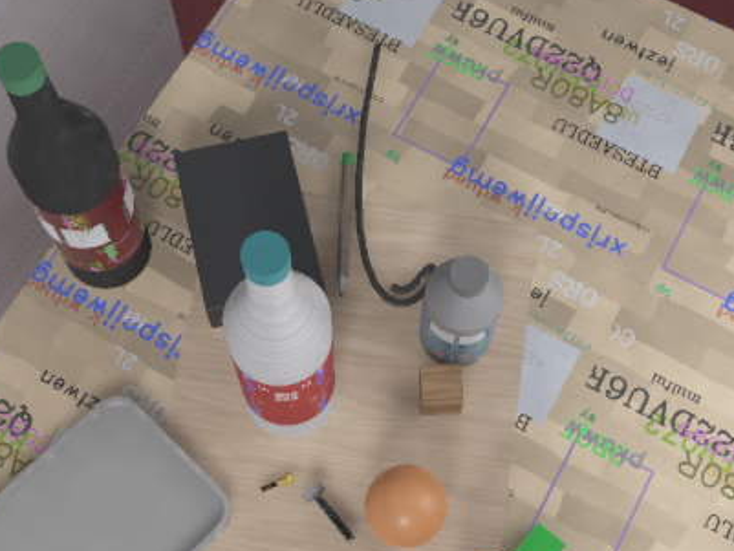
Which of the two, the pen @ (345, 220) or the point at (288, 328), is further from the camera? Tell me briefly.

The pen @ (345, 220) is farther.

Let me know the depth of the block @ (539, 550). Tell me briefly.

Roughly 93cm.

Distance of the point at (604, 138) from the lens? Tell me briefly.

About 110cm from the camera.

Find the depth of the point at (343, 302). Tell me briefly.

Its depth is about 103cm.

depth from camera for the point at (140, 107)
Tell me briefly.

Maybe 179cm.

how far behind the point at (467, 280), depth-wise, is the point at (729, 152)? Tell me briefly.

20cm, approximately.

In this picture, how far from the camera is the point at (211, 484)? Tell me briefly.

I'd say 96cm.

